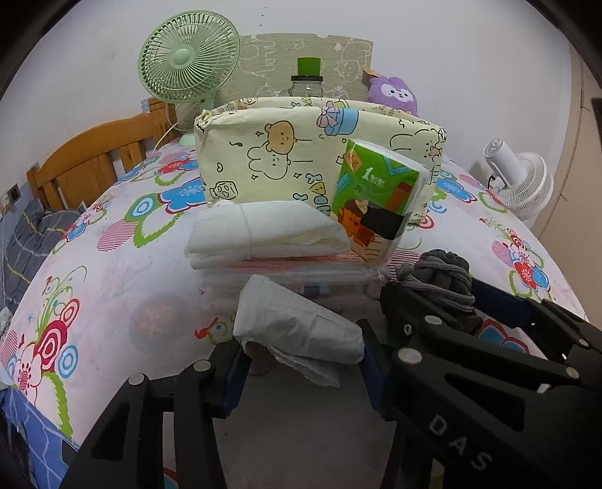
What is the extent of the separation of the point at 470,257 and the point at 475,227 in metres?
0.069

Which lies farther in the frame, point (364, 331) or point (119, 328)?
point (119, 328)

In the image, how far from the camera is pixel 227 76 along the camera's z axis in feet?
1.083

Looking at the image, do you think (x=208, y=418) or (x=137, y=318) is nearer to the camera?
(x=208, y=418)

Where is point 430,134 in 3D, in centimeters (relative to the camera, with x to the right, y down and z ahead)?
(9.8, -10.0, 14.0)

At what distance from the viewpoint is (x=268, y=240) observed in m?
0.115

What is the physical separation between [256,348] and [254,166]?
12.3 centimetres

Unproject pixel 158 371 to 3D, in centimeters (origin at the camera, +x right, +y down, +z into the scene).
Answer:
(-8.2, 6.2, 10.2)

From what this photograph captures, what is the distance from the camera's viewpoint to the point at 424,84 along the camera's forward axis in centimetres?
46.8

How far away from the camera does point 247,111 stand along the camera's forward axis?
0.125m

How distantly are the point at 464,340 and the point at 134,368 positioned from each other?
0.163 metres

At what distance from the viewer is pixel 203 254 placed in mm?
108

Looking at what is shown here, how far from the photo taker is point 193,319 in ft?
0.426

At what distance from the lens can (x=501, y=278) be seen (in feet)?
0.515

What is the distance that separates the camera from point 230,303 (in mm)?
114

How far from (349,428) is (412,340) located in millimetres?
55

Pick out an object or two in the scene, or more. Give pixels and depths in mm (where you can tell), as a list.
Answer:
- cream cartoon-print storage box (270,158): 150 mm
- green tissue pack (380,203): 131 mm
- wooden headboard (86,158)
- folded white cloth (263,233): 116 mm
- white crumpled tissue pack (297,331): 90 mm
- green fan (187,60)

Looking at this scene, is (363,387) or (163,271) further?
(163,271)
